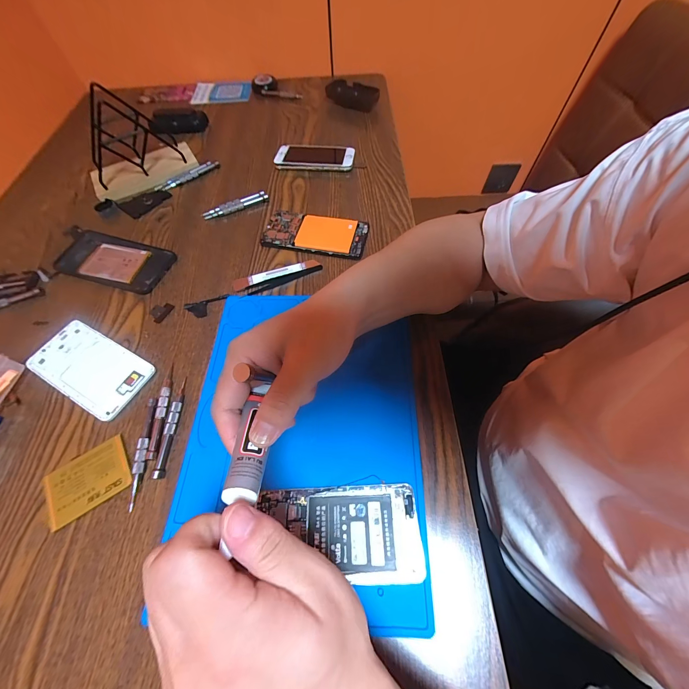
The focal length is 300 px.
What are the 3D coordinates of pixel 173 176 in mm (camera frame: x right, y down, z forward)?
(-293, -289, 513)

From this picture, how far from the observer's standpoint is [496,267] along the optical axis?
0.34 meters

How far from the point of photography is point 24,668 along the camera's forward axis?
0.23m

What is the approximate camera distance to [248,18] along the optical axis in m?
0.54

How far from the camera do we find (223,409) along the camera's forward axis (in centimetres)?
19.3

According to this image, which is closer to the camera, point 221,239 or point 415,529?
point 415,529

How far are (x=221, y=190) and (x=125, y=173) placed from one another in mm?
164

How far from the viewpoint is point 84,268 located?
1.356 ft

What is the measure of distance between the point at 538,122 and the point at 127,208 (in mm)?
983

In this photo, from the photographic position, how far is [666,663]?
0.22m

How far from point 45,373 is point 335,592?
1.318 feet

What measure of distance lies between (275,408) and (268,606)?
91mm

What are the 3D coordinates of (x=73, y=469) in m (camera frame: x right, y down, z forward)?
(-0.263, 0.122, 0.290)

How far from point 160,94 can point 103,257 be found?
0.52 meters

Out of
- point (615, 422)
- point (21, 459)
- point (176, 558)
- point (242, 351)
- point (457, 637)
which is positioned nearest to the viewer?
point (176, 558)

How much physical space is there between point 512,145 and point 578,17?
0.856 feet

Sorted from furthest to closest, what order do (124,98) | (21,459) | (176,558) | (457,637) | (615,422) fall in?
(124,98) > (21,459) > (615,422) > (457,637) > (176,558)

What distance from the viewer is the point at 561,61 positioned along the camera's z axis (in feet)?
2.14

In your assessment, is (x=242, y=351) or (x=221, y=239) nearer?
(x=242, y=351)

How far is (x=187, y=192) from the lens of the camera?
1.654 ft

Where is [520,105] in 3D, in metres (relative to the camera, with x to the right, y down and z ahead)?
(0.427, -0.579, 0.723)

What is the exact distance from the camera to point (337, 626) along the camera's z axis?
140 mm

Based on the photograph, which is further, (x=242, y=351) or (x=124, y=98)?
(x=124, y=98)
